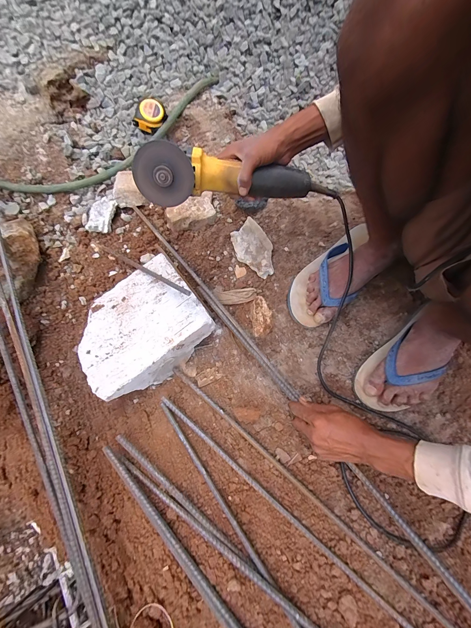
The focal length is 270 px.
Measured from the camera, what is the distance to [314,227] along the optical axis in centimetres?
64.0

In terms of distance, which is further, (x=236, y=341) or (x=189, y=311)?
(x=236, y=341)

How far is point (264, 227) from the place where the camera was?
634mm

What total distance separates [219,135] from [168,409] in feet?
2.336

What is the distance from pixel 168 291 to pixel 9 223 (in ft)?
1.307

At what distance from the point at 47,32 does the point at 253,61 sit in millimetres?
590

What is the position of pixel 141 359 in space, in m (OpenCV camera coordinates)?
(-0.168, 0.082, 0.471)

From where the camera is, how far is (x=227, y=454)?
461 mm

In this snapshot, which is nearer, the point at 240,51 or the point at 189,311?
the point at 189,311

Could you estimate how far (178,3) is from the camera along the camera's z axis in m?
0.777

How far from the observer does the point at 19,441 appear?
24.34 inches

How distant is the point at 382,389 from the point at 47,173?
906 millimetres

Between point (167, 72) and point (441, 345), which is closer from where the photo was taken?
point (441, 345)

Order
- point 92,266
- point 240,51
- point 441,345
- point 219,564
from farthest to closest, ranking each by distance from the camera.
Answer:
point 240,51 → point 92,266 → point 441,345 → point 219,564

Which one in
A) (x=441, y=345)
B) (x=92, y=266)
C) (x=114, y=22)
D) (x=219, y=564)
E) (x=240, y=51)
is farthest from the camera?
(x=240, y=51)

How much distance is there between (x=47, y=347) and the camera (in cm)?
59.3

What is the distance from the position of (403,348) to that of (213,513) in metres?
0.426

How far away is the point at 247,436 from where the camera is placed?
475mm

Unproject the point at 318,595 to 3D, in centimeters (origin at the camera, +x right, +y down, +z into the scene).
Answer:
(12.1, 41.3, 38.9)

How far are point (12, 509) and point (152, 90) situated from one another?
1.160m

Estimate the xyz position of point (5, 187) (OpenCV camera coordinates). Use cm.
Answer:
(-55.4, -30.4, 64.0)

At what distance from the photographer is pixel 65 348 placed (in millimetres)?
591

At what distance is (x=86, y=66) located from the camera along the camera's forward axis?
730 mm
